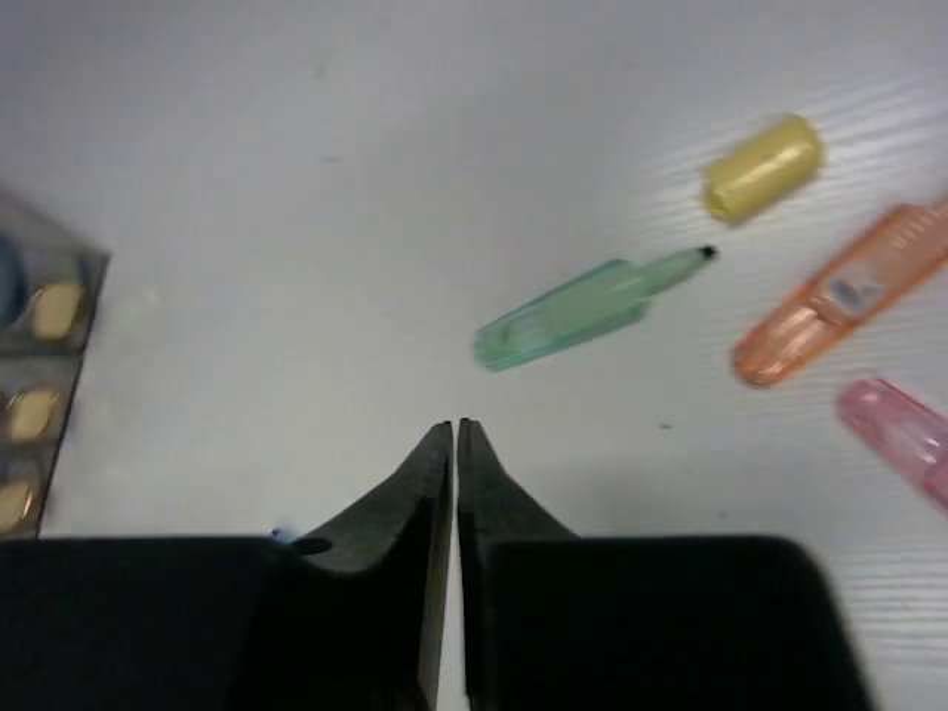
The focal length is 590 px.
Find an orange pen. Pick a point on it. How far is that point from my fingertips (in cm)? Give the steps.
Where the fingertips would meet: at (456, 435), depth: about 14.9 cm
Orange pen: at (904, 248), depth: about 21.0 cm
Ahead = object depth - fingertip depth = 21.0 - 14.9 = 6.1 cm
Right of the fingertips: about 16.1 cm
Down from the fingertips: about -6.0 cm
Straight-line distance = sqrt(ahead^2 + right^2 + down^2) = sqrt(6.1^2 + 16.1^2 + (-6.0)^2) = 18.2 cm
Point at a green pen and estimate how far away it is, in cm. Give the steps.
Location: (608, 296)
Edge pixels: (473, 347), (714, 257)
Size in pixels = sqrt((714 - 473)^2 + (347 - 257)^2) = 257 px
True size: about 12.1 cm
Distance from the camera = focal length * true size / size in pixels = 590 * 12.1 / 257 = 27.8 cm
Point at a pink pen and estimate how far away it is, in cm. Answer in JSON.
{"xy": [893, 422], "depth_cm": 21.9}
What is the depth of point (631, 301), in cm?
25.3
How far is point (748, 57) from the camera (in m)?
0.239
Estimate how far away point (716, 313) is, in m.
0.249
